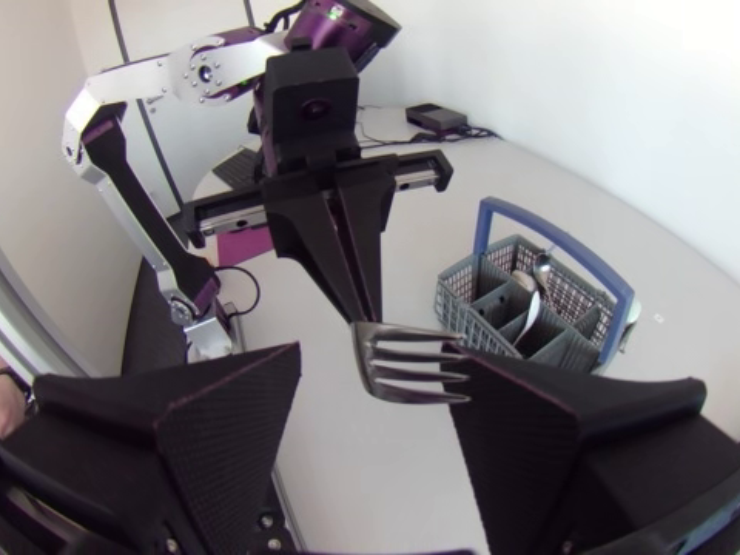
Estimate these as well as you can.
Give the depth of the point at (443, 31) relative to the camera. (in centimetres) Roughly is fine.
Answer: 101 centimetres
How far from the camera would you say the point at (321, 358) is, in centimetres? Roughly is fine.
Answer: 52 centimetres
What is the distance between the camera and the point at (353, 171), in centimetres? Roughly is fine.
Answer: 19 centimetres
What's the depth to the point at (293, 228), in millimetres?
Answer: 181 millimetres
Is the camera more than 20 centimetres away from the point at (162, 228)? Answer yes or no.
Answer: Yes
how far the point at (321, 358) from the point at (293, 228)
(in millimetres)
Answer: 367 millimetres
